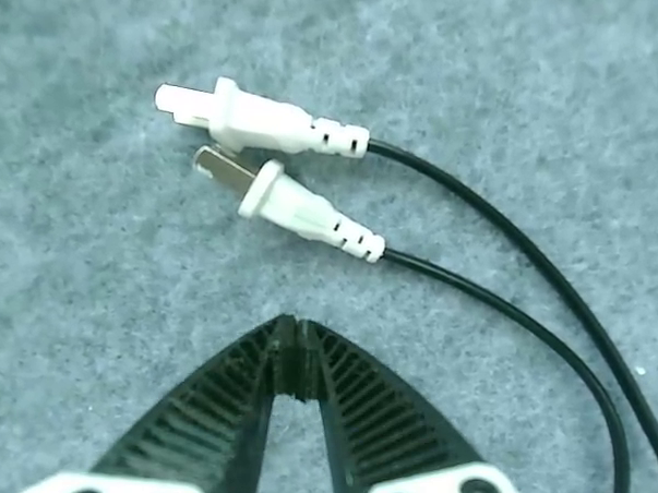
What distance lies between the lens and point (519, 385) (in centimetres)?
13.4

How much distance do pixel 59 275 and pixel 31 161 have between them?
3.4 centimetres

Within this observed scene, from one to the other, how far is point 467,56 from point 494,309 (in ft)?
0.219

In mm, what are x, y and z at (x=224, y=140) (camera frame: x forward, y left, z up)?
(121, 26, 26)

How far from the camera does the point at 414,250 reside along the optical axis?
0.134 m

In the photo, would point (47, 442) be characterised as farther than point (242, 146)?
Yes

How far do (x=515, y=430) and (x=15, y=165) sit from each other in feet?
0.525

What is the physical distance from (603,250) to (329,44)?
0.297 feet

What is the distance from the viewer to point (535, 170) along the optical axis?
128 millimetres

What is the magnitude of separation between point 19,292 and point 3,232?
18 mm

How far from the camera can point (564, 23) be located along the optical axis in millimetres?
124

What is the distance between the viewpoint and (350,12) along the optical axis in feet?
0.427

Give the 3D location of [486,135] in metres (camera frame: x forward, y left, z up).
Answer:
(0.129, -0.041, 0.029)

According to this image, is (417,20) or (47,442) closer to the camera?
(417,20)

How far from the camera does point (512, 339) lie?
0.133m

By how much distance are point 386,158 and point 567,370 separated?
75mm

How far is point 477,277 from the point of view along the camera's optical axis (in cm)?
13.2

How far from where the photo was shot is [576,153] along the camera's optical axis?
0.127m

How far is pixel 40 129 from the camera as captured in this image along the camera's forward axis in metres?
0.142

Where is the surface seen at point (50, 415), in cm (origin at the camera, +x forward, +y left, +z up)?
(15.0, 8.4, -5.1)
